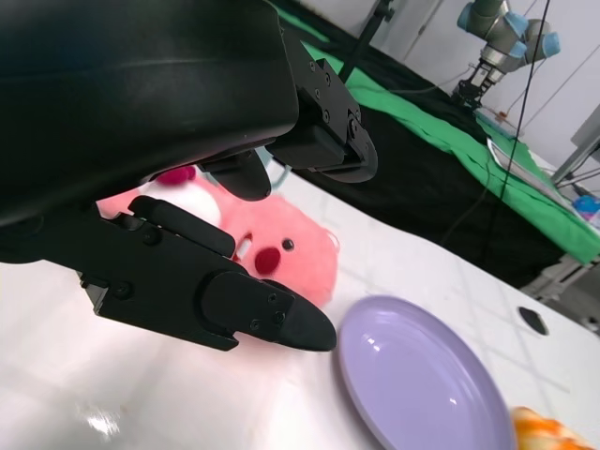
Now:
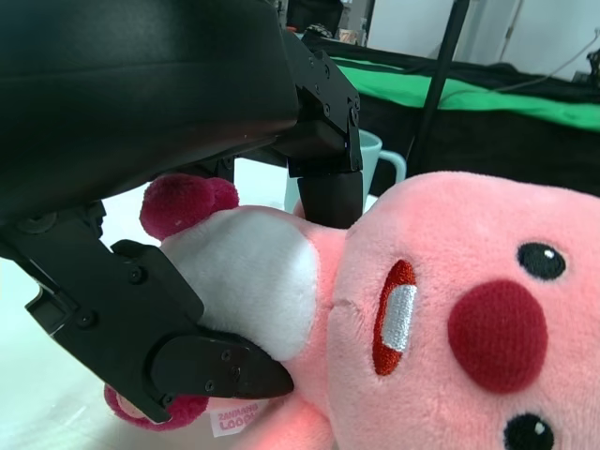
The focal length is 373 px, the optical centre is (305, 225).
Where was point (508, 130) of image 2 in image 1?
[383, 129]
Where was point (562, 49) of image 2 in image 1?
[453, 61]
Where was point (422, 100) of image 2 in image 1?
hidden
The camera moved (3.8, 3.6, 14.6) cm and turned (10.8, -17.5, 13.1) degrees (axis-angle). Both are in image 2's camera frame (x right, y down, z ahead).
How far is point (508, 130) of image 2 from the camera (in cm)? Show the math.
Match in image 1: (383, 129)
Lens distortion: small
Without the rotation = (383, 129) rotated by (-10.8, 17.5, -13.1) degrees = (489, 165)
Shift in y = 165 - 130 = 35 px
Pixels from centre = 165 - 225 = -60 px
Depth = (focal length * move down - pixels from centre * move ahead) / shift = (373 * 3.6 - (-60) * 14.6) / 35 = (1342.8 - (-876)) / 35 = 2218.8 / 35 = 63.4 cm
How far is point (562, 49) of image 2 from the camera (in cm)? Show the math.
Match in image 1: (453, 61)
Lens distortion: small
Without the rotation = (453, 61) rotated by (-10.8, 17.5, -13.1) degrees = (548, 75)
Shift in y = 75 - 49 = 26 px
Pixels from centre = 75 - 225 = -150 px
Depth = (focal length * move down - pixels from centre * move ahead) / shift = (373 * 3.6 - (-150) * 14.6) / 26 = (1342.8 - (-2190)) / 26 = 3532.8 / 26 = 135.9 cm
